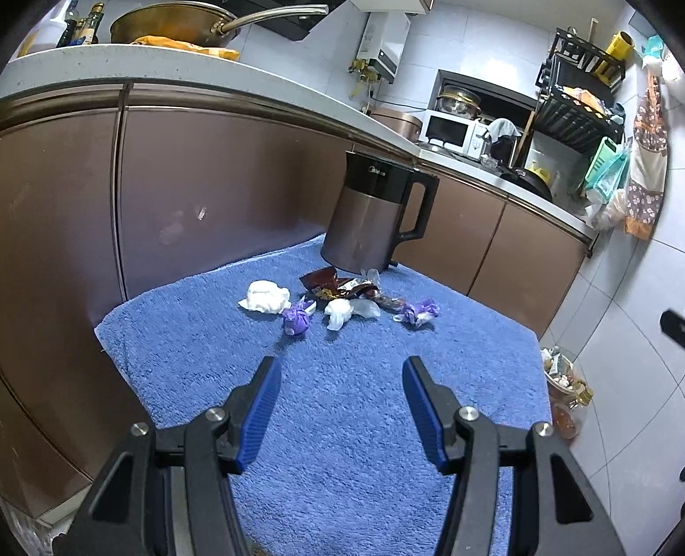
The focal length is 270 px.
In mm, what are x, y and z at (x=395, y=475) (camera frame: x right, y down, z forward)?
(48, 179, 194)

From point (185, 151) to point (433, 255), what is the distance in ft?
3.716

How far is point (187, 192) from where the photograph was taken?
1.086ft

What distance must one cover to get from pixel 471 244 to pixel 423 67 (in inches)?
52.14

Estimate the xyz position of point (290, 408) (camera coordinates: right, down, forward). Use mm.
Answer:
(-51, 128, 241)

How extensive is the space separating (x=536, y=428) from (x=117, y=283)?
436 mm

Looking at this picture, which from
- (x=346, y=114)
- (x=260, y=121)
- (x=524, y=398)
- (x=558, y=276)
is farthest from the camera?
(x=558, y=276)

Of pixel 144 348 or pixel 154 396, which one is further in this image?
pixel 144 348

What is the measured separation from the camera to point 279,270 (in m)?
0.491

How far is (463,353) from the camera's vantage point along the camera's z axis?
0.391 m

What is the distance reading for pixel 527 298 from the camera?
103.8 centimetres

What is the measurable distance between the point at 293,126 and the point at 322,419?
47.8cm

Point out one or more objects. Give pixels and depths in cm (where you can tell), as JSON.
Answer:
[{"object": "purple wrapper", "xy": [296, 320], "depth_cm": 32.2}, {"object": "full basket", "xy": [562, 377], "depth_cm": 71.0}, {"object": "dark electric kettle", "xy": [377, 218], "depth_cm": 52.0}, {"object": "white crumpled tissue", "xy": [265, 296], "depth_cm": 36.2}, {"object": "blue towel-covered table", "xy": [346, 412], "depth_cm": 25.3}, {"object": "clear wrapper", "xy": [350, 310]}]

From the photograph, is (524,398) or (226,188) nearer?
(524,398)

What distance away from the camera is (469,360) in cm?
38.1

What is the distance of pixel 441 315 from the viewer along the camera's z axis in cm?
48.9

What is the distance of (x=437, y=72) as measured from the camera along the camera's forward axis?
135.7 cm

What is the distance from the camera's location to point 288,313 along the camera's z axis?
1.079 feet
